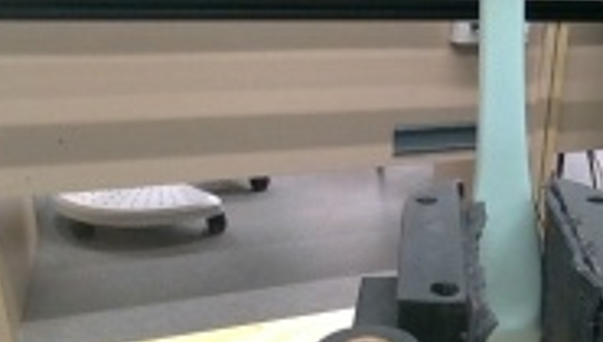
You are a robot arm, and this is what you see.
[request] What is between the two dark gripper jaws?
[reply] A pale green strip-like object
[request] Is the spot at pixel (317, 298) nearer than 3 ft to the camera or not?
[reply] no
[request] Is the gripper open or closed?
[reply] The gripper is partly open, with a gap between its dark jaws.
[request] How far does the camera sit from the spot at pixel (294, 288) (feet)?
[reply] 5.9 ft
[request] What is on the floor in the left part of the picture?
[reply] A white base with dark casters
